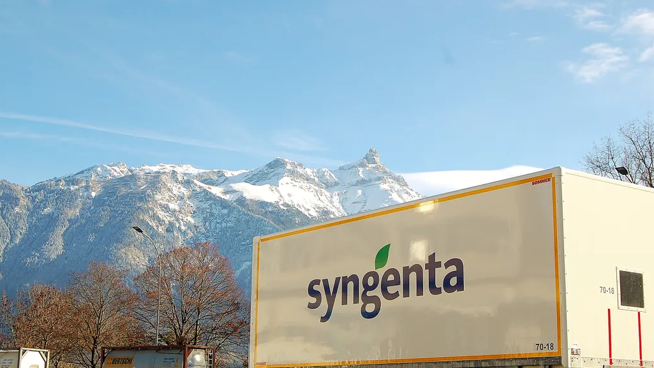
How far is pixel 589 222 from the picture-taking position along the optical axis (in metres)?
11.5

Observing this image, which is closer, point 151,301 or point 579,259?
point 579,259

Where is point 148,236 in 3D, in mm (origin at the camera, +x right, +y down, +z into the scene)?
(-11619, 3446, 47574)

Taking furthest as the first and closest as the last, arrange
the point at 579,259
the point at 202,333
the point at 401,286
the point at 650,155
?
the point at 202,333 > the point at 650,155 > the point at 401,286 > the point at 579,259

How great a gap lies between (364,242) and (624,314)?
5.02 m

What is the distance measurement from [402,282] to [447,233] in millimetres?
1418

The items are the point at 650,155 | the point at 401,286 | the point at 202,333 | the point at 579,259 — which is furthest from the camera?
the point at 202,333

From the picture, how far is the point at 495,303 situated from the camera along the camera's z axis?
11.9 meters

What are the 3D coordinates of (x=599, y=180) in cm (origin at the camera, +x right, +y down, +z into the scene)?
(432, -5, 1179)

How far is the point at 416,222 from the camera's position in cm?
1357

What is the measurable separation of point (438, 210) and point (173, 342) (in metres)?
49.8

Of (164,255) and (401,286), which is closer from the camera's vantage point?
(401,286)

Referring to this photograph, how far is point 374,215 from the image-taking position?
48.1ft

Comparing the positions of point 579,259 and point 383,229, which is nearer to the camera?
point 579,259

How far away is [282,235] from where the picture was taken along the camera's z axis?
55.9 ft

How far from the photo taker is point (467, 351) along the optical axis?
12.2m

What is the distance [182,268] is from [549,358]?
5690cm

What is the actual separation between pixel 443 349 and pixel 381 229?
2.76 metres

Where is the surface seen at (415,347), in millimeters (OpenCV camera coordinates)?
(1570, 2927, 13150)

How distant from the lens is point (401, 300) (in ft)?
44.7

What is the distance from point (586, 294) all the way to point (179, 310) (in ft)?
183

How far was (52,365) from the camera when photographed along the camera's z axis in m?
63.4

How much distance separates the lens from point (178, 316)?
207 feet
